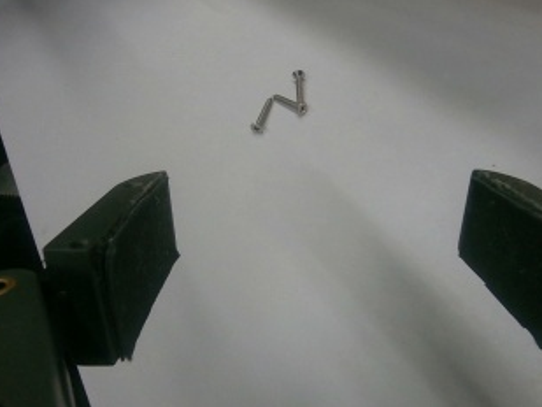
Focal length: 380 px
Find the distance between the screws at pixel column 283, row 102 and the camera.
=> ~0.209 metres
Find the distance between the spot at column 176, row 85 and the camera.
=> ~0.250 metres
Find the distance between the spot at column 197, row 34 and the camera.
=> ~0.274 metres
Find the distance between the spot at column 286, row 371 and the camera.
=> ~0.138 metres
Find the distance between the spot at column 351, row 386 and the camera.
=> ~0.128 metres
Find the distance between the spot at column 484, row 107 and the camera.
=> ~0.165 metres
